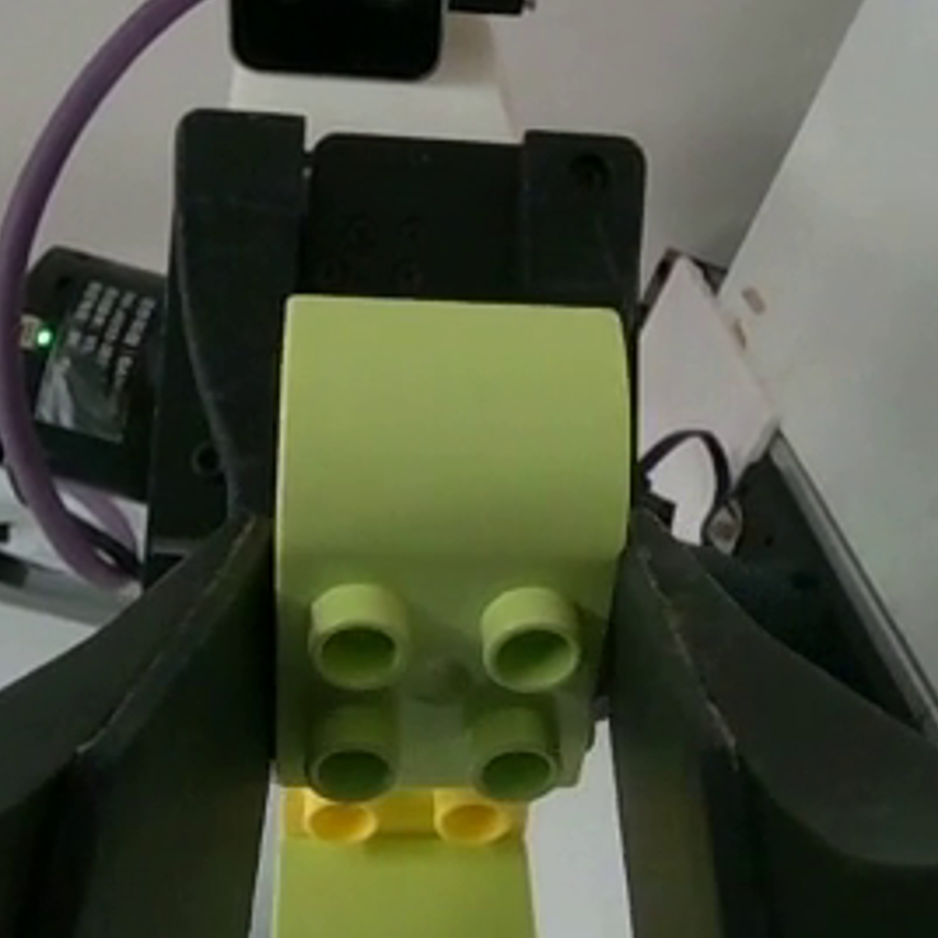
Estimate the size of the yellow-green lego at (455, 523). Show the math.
True span ≈ 4.9 cm
Opposite edges: (455, 306), (455, 785)
Span in pixels = 785 − 306 = 479 px
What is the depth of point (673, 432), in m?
0.72
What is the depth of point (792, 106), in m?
0.77
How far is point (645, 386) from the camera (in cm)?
78.0
